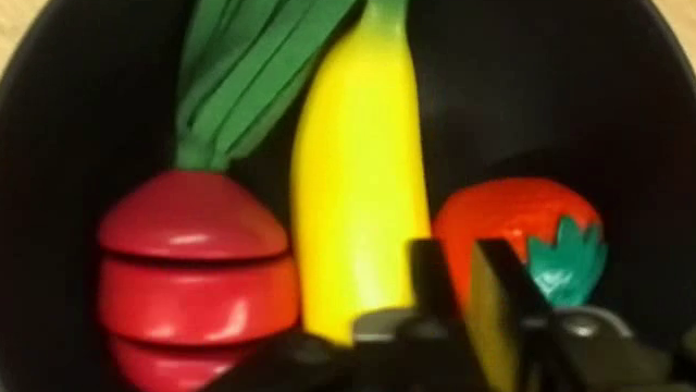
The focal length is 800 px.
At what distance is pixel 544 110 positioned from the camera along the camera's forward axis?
0.224 metres

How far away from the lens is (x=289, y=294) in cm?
20.2

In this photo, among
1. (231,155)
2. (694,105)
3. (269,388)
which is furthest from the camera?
(231,155)

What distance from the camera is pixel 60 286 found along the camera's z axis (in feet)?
0.638

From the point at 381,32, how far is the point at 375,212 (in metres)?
0.046

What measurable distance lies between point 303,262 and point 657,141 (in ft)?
0.307

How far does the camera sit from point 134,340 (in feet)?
0.629

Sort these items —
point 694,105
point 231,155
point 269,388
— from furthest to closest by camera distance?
1. point 231,155
2. point 694,105
3. point 269,388

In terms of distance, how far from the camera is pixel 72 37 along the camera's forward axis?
0.178m

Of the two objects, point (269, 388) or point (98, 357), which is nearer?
point (269, 388)

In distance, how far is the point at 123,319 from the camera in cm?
19.0

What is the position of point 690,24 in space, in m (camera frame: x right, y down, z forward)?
(0.104, -0.052, 0.250)

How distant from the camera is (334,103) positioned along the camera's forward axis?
205mm

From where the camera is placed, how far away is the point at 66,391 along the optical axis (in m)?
0.186

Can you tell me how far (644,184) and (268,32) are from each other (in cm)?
10.3

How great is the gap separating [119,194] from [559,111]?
0.121 m

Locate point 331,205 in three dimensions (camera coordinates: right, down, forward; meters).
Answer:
(-0.004, 0.003, 0.202)

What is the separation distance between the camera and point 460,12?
0.217 m

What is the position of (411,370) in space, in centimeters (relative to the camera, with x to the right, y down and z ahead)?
(0.9, 2.6, 11.5)

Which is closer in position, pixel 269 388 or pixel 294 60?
pixel 269 388

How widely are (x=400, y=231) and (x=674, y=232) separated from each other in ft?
0.225

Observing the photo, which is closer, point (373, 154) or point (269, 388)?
point (269, 388)
